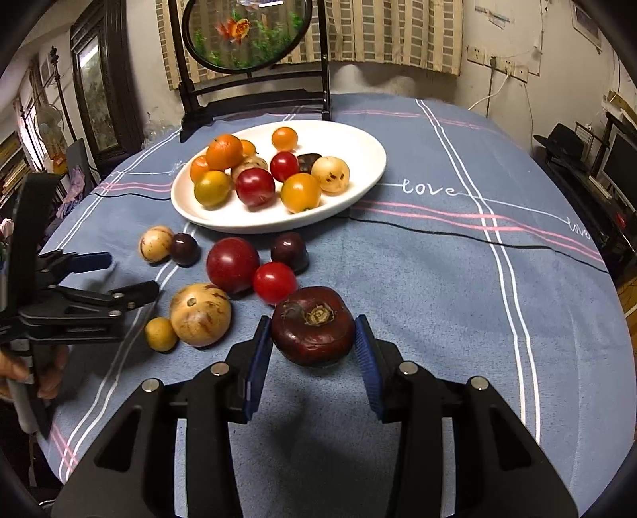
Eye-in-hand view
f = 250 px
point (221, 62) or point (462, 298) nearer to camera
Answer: point (462, 298)
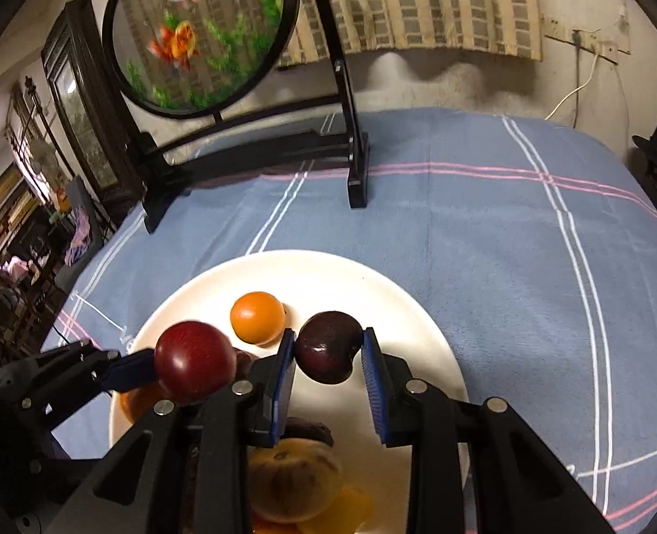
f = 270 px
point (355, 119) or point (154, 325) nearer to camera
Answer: point (154, 325)
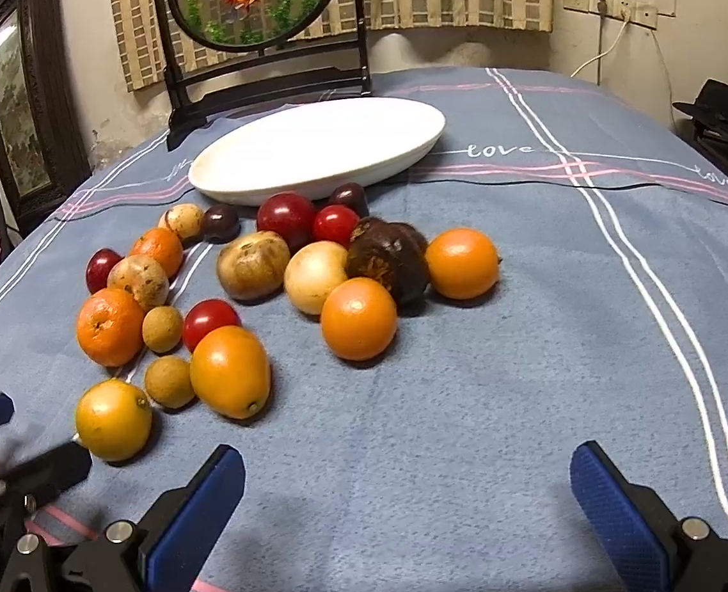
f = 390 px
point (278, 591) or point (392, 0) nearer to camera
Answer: point (278, 591)
